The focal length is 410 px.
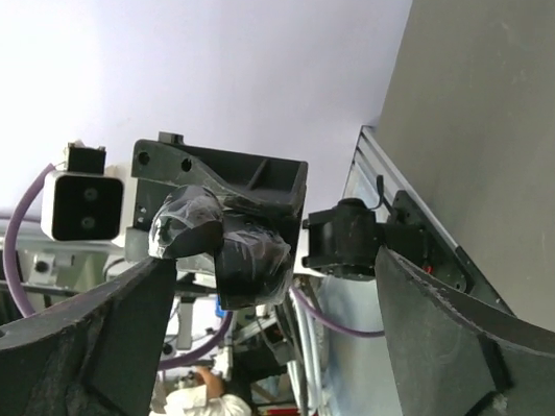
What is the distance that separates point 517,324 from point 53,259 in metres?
0.851

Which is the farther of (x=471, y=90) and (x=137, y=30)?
(x=137, y=30)

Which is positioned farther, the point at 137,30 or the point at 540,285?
the point at 137,30

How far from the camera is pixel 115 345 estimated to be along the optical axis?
9.5 centimetres

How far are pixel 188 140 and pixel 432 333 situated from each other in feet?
2.197

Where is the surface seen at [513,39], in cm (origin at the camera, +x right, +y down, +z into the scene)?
(22.8, -16.3, 38.3)

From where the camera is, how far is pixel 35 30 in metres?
0.591

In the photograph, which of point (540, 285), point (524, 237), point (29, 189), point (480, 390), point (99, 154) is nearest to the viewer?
point (480, 390)

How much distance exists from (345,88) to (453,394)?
665 mm

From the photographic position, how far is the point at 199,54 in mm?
640

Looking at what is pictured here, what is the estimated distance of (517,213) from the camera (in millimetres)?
367

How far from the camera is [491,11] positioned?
41.6 centimetres

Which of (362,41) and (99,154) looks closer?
(99,154)

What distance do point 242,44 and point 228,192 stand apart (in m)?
0.524

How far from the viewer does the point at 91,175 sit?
25.3cm

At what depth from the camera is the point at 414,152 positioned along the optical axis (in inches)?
22.10

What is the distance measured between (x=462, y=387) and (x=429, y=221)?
1.489 feet

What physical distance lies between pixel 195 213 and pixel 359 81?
625mm

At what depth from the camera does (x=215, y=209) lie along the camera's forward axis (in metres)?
0.135

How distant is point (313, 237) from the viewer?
0.476 m

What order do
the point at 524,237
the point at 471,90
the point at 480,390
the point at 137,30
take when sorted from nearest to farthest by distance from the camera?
the point at 480,390 → the point at 524,237 → the point at 471,90 → the point at 137,30

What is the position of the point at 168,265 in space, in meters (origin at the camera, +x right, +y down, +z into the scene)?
(-0.036, 0.019, 0.136)

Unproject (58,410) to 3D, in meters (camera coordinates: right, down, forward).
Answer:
(-0.038, 0.035, 0.071)
